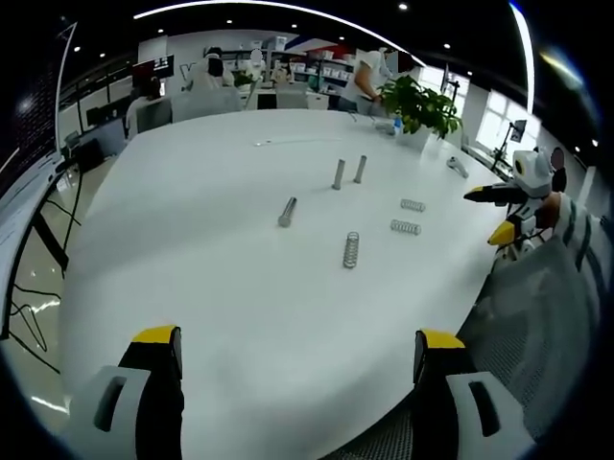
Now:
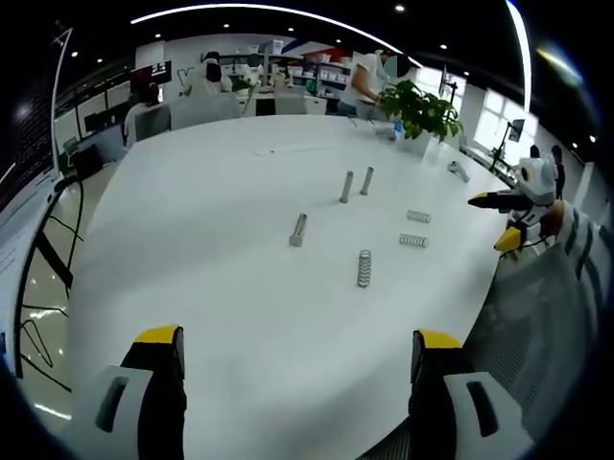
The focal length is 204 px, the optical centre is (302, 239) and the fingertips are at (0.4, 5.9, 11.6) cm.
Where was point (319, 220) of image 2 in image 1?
[310, 204]
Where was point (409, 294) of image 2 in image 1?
[398, 279]
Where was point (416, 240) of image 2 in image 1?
[409, 226]
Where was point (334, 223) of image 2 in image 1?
[325, 208]
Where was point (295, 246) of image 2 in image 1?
[284, 227]
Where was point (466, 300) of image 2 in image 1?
[461, 291]
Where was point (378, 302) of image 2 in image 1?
[364, 284]
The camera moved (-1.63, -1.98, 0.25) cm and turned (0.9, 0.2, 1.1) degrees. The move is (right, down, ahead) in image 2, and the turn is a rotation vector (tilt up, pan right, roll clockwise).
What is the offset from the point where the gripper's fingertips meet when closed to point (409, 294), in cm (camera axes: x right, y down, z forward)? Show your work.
Same point in image 1: (398, 279)
Lens distortion: too large to triangulate
Depth by eye ~ 22.8 cm
Right of the camera ~ 13.6 cm
Down from the camera ~ 7.1 cm
Offset = (right, down, depth) - fingertips = (13.6, 7.1, 22.8) - (0.4, 5.9, 11.6) = (13.2, 1.2, 11.2) cm
Is that point where the fingertips would close? no
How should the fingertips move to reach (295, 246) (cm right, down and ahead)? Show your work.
Same point in image 1: (284, 227)
Lens distortion: small
Corrected for the turn = (284, 227) rotated by (-0.9, -0.2, -1.1) degrees = (283, 231)
Parallax in y = 231 - 246 = -15 px
Pixels from centre = 231 - 239 = -8 px
Depth = (focal length * move down - pixels from centre * move ahead) / parallax = (204 * (-1.98) - (-8) * 0.25) / (-15) = (-403.92 - (-2)) / (-15) = -401.92 / (-15) = 26.8 cm
Right of the camera = (x - centre x) * depth / focal length = (295 - 302) * 26.8 / 204 = -0.9 cm
Down from the camera = (y - centre y) * depth / focal length = (246 - 239) * 26.8 / 204 = 0.9 cm
Offset = (right, down, depth) - fingertips = (-0.9, 0.9, 26.8) - (0.4, 5.9, 11.6) = (-1.3, -5.0, 15.2) cm
Is that point where the fingertips would close? no
